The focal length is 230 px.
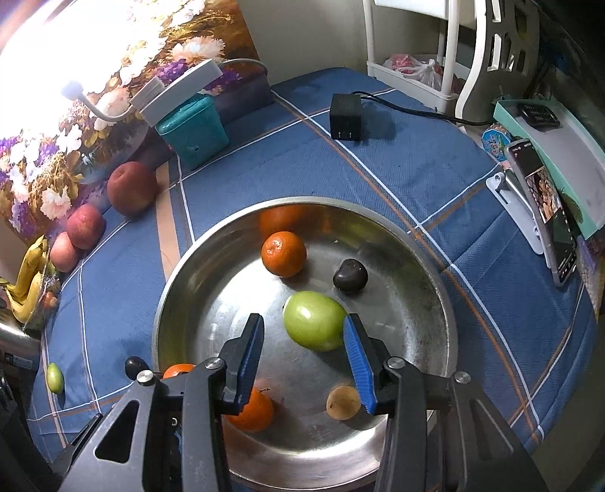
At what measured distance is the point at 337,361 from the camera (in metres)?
0.165

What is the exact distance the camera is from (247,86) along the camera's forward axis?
0.291 m

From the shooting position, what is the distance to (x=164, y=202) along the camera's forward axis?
10.60 inches

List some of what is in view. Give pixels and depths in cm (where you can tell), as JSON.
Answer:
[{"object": "small green fruit", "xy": [54, 377]}, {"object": "black charger", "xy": [345, 117], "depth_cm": 22.8}, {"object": "green apple", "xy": [314, 320]}, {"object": "small brown fruit", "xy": [343, 402], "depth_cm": 13.4}, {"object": "propped-up phone", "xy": [548, 211]}, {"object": "dark plum", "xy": [350, 275], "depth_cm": 17.1}]

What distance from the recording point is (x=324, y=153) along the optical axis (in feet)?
0.834

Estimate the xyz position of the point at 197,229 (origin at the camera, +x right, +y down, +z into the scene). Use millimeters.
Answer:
(-115, -34, 238)

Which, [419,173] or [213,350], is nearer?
[213,350]

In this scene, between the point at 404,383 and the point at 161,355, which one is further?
the point at 161,355

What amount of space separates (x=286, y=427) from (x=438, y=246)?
20.3 centimetres

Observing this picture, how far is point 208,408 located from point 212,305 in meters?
0.155

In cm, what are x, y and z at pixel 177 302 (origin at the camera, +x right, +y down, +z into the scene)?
(-10.9, 3.7, 18.2)

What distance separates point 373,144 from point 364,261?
0.161m

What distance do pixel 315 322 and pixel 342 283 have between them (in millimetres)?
54

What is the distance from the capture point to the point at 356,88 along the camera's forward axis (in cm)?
32.0

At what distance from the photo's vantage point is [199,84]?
209mm

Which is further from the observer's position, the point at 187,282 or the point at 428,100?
the point at 428,100

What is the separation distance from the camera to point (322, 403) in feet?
0.503

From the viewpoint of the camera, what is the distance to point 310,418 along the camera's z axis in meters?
0.150
